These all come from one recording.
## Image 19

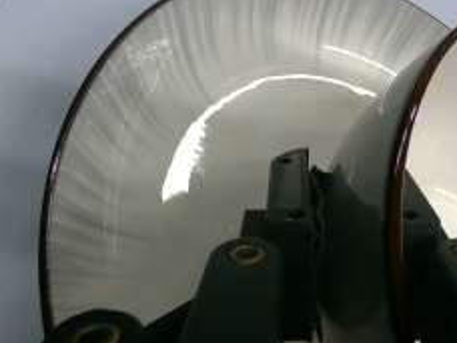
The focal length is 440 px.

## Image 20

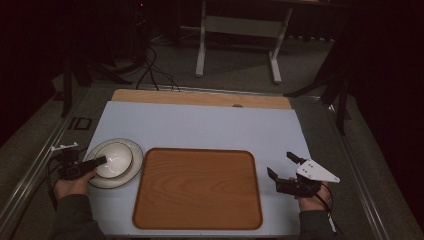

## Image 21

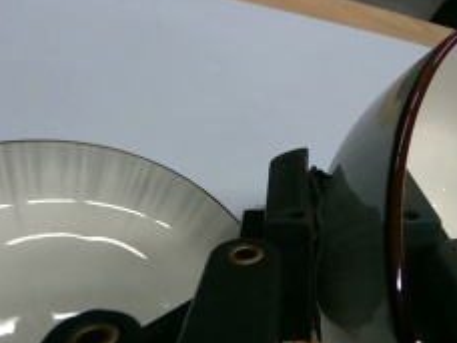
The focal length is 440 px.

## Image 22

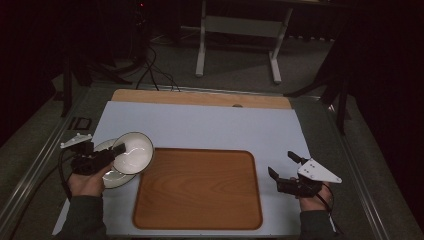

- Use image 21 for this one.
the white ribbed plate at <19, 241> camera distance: 20.3 centimeters.
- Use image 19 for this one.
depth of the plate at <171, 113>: 12.6 centimeters.
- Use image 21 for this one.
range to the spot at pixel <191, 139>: 28.1 centimeters.
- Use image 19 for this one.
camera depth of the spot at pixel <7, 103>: 12.7 centimeters.
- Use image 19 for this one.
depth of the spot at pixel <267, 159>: 14.2 centimeters.
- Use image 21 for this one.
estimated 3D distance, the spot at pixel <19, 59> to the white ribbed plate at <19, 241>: 12.4 centimeters.
